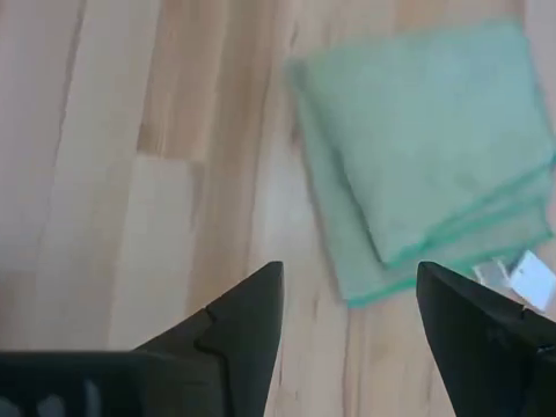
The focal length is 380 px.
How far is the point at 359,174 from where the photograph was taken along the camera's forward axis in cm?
28.0

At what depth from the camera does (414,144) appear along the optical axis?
290 millimetres

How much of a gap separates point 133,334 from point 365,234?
16.9cm

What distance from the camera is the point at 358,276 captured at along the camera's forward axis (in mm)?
272

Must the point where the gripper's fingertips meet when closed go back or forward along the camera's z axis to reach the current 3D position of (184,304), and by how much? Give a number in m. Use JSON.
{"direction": "forward", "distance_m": 0.141}

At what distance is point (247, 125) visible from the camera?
0.878ft

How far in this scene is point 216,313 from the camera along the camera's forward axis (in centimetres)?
7.2

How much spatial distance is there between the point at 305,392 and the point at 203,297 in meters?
0.10

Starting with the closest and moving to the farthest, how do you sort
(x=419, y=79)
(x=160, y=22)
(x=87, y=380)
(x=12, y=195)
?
(x=87, y=380), (x=12, y=195), (x=160, y=22), (x=419, y=79)

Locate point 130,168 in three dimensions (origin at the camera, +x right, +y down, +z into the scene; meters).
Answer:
(-0.094, -0.026, 0.251)

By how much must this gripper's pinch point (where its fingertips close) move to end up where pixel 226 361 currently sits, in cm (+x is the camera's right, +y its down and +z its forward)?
(-3.0, 0.4, -5.0)

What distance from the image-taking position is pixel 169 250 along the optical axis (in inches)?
9.86

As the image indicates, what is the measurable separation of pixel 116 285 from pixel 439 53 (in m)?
0.30

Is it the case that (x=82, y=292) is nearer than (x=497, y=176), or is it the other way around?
(x=82, y=292)

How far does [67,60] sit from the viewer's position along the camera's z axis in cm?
25.1

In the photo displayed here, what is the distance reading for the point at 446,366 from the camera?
8.2 cm

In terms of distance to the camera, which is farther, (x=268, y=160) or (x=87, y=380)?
(x=268, y=160)

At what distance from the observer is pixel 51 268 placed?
0.780 ft

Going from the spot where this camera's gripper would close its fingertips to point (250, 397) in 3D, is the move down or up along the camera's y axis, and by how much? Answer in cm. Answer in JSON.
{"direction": "down", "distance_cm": 1.7}

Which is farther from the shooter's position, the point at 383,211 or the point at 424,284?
the point at 383,211

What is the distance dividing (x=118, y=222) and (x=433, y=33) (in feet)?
0.94

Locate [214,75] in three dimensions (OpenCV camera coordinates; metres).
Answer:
(-0.043, -0.092, 0.267)

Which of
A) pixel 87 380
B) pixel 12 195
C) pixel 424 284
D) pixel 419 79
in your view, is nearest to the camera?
pixel 87 380

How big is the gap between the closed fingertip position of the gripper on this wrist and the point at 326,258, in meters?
0.16

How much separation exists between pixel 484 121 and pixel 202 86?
23.3 cm

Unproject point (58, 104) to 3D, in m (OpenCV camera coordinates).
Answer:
(-0.136, -0.065, 0.247)

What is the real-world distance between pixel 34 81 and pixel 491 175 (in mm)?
339
